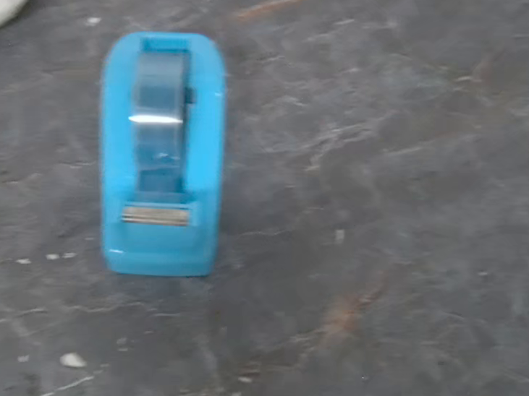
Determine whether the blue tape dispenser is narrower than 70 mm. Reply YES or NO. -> YES
